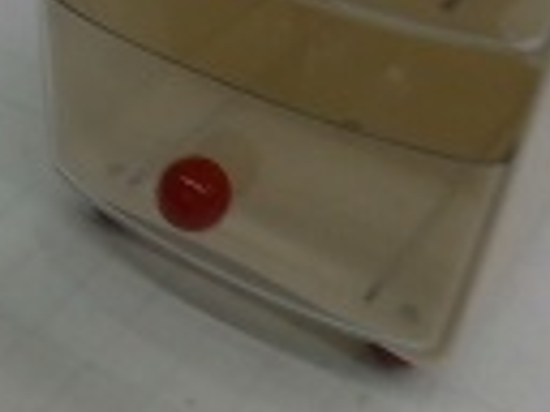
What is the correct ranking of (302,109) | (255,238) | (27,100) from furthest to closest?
(27,100) → (255,238) → (302,109)

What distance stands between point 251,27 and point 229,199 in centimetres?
4.4

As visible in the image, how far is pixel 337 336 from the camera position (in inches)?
10.20

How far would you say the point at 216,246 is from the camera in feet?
0.77

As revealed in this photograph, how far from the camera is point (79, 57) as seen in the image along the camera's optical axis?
230 mm

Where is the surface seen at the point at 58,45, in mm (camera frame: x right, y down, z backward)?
(-55, -41, -234)

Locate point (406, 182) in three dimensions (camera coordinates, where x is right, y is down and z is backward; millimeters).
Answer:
(27, -5, -202)

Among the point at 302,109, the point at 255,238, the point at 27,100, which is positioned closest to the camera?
the point at 302,109

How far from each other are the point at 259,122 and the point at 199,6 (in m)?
0.03

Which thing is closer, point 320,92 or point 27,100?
point 320,92

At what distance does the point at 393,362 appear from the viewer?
0.25 metres

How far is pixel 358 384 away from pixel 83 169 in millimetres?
92

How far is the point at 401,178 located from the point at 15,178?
142 mm

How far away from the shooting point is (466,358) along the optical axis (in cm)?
25.7

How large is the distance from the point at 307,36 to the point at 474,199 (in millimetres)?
48

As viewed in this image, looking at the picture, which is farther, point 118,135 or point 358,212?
point 118,135

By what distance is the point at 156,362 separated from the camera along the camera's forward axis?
241 millimetres

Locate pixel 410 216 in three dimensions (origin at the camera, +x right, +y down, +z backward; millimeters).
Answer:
(28, 3, -206)

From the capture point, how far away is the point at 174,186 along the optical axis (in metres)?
0.21

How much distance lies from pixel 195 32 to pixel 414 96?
50mm

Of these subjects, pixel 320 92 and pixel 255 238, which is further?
pixel 255 238

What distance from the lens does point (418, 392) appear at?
0.25 m

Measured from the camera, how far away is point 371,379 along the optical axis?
0.810ft
